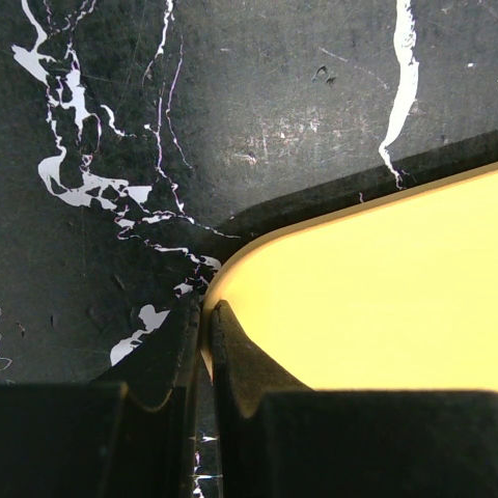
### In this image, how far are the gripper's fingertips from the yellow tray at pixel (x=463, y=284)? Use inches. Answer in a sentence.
The gap is 3.7 in.

